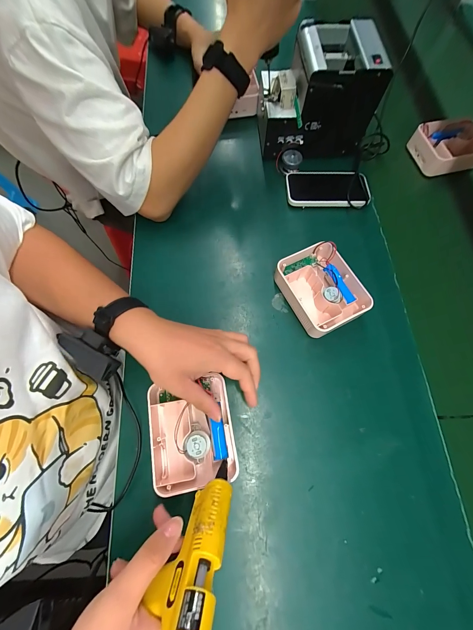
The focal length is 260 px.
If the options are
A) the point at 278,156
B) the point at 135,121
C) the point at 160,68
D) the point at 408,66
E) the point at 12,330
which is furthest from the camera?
the point at 408,66

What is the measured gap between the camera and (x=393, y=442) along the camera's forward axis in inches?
13.64

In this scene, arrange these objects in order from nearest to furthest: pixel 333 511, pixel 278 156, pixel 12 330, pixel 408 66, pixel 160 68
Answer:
1. pixel 12 330
2. pixel 333 511
3. pixel 278 156
4. pixel 160 68
5. pixel 408 66

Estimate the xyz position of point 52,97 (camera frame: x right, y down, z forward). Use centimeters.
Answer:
(-22.7, -26.9, 31.8)

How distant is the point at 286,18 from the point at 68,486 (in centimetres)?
60.7

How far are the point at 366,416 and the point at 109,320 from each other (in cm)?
36.0

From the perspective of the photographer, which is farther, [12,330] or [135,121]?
[135,121]

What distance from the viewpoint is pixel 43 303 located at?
32.4cm

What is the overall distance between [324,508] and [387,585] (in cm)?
10.1

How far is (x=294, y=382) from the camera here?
1.238ft

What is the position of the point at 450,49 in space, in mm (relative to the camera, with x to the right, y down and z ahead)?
(681, -844, 820)

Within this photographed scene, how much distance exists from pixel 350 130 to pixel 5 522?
689 millimetres

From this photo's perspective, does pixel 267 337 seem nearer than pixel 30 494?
No

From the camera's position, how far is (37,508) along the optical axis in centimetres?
24.9

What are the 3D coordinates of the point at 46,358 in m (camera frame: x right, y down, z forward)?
(-0.201, 0.046, 0.272)

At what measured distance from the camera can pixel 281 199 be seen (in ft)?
1.584

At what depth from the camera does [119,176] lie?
1.189 feet

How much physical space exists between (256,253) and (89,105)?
297 mm

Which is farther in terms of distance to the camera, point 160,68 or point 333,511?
point 160,68

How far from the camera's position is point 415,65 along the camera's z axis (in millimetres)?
917

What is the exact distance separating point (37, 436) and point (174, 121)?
41.4cm

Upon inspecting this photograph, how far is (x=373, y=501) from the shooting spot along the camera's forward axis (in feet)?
1.074

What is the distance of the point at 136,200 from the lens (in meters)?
0.392
